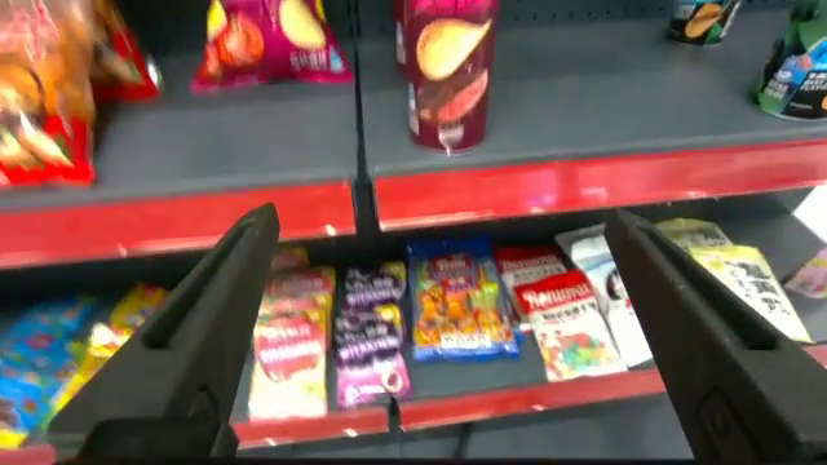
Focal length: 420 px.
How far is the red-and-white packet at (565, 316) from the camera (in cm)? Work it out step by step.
Actual size ≈ 16.5 cm
Endpoints: (551, 276), (587, 375)
Apparent size = √((587 - 551)² + (375 - 276)²) = 105 px
Depth = focal length × actual size / apparent size = 420 × 16.5 / 105 = 66.0 cm
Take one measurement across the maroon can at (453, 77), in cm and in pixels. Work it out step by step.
Actual size ≈ 5.9 cm
Endpoints: (408, 77), (489, 77)
Apparent size = 489 - 408 = 81 px
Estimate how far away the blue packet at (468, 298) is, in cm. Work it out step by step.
Actual size ≈ 15.1 cm
Endpoints: (412, 302), (503, 297)
Apparent size = √((503 - 412)² + (302 - 297)²) = 91 px
Depth = focal length × actual size / apparent size = 420 × 15.1 / 91 = 69.7 cm
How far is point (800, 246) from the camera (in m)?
0.814
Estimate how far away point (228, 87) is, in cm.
44.9
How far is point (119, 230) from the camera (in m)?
0.319
